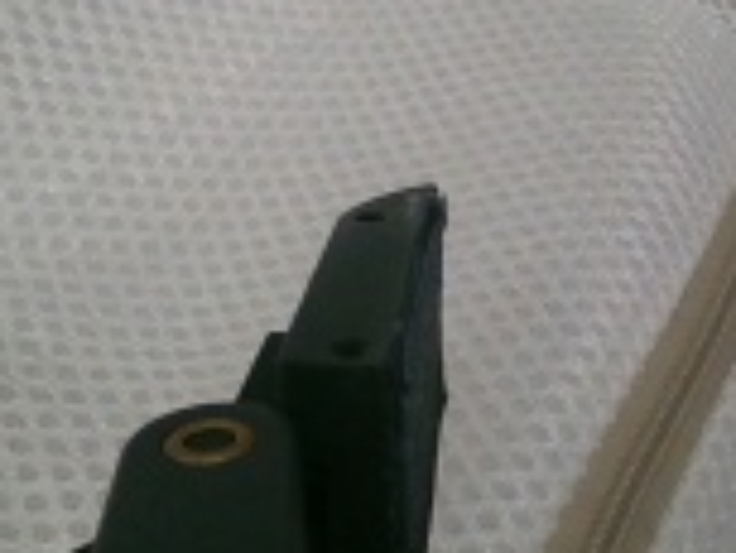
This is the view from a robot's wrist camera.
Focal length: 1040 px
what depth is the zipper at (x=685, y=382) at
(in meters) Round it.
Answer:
0.17 m from the camera.
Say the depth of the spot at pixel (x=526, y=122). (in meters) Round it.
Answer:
I'd estimate 0.19 m.
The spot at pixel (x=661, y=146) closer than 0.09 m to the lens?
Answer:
no
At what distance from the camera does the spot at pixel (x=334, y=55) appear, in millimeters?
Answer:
190 mm.
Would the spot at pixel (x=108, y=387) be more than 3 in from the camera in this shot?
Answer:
yes
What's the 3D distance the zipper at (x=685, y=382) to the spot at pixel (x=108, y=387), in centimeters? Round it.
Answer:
9 cm
